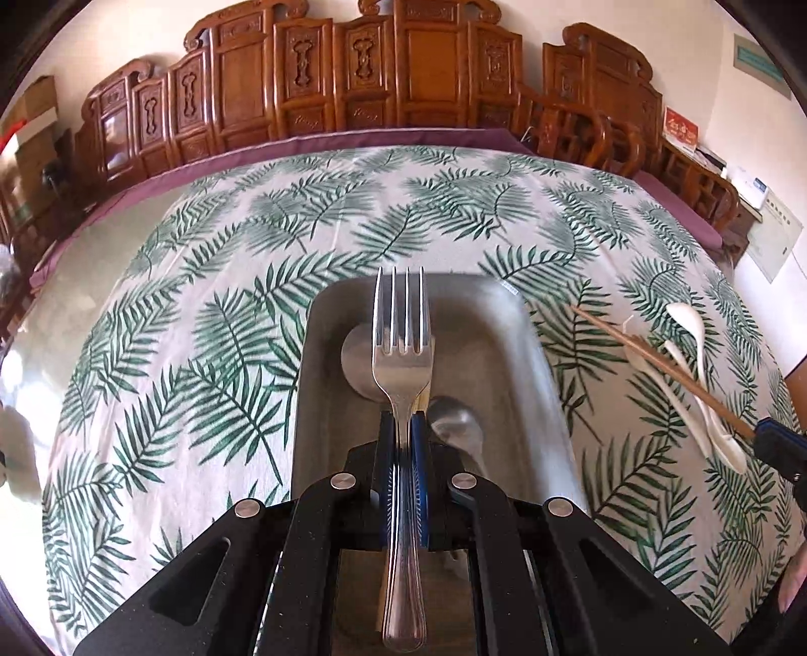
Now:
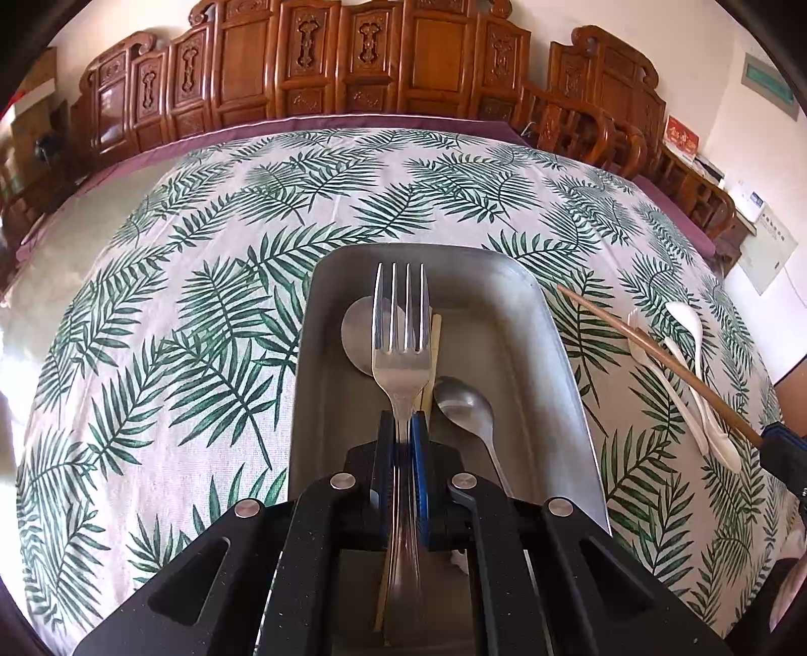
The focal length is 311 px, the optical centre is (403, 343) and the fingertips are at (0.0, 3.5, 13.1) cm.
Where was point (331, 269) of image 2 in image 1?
[331, 296]
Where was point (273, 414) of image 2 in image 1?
[282, 435]
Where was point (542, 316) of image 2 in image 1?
[527, 336]
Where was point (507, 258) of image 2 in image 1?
[498, 278]
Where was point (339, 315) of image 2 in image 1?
[339, 340]
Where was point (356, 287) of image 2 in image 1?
[355, 312]
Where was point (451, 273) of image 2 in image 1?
[442, 298]
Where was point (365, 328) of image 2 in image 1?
[365, 354]
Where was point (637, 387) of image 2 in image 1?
[635, 394]
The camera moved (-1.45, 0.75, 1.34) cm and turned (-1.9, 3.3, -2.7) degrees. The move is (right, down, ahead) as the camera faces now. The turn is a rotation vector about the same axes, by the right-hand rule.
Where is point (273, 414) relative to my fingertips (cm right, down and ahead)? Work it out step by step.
Match in image 1: (282, 435)
Lens distortion: small
With the camera's turn undone = (282, 435) rotated by (1.9, -3.3, 2.7) degrees = (258, 420)
Parallax in x = 258 - 273 = -15 px
Pixels from centre = 258 - 403 = -145 px
Depth = (focal length · move right - pixels from centre · move ahead) / parallax = (311 · (-1.45) - (-145) · 1.34) / (-15) = (-450.95 - (-194.3)) / (-15) = -256.65 / (-15) = 17.1 cm
Right of the camera ≈ -7.8 cm
Down from the camera ≈ 4.2 cm
Offset = (right, down, depth) - fingertips = (-7.8, 4.2, 17.1) - (0.0, 3.5, 13.1) = (-7.8, 0.7, 4.0) cm
Between the fingers? no
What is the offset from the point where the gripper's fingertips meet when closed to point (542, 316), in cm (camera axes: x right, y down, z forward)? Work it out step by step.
Match in image 1: (527, 336)
Lens distortion: too large to triangulate
Depth by eye ≈ 15.4 cm
Right of the camera ≈ 7.5 cm
Down from the camera ≈ -1.4 cm
Offset = (right, down, depth) - fingertips = (7.5, -1.4, 15.4) - (0.0, 3.5, 13.1) = (7.5, -4.9, 2.3) cm
Between the fingers? no
